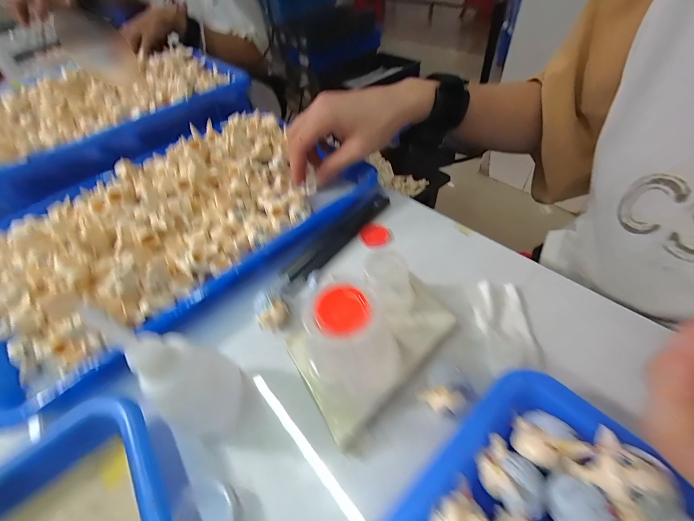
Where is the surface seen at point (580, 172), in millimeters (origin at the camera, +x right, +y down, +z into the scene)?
(237, -89, 302)

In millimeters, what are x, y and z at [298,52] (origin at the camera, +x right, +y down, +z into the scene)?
(-328, -1401, 2006)

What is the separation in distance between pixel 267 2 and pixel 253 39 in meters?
1.435

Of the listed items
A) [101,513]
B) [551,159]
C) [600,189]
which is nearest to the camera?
[101,513]

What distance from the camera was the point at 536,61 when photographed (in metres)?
1.219

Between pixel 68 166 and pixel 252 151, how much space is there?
21.5 centimetres

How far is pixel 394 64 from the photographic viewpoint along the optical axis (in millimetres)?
2112

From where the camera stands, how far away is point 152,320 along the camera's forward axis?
21.4 cm

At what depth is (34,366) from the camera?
0.201 m

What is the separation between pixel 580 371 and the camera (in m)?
0.184

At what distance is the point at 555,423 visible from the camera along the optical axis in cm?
14.2

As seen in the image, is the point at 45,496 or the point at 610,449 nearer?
the point at 610,449

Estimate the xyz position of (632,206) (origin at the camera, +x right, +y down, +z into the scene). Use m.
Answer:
(0.210, -0.040, 0.219)

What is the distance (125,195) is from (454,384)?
311 mm

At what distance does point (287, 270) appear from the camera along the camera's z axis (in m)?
0.250

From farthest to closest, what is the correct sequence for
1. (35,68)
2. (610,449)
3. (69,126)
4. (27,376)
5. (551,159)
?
1. (35,68)
2. (69,126)
3. (551,159)
4. (27,376)
5. (610,449)

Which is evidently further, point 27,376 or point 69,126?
point 69,126

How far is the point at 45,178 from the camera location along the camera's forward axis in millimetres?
332

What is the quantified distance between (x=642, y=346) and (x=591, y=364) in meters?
0.030

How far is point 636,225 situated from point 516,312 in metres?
0.116

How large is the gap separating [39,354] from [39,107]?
402 mm

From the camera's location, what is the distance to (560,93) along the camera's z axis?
272mm

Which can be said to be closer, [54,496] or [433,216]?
[54,496]
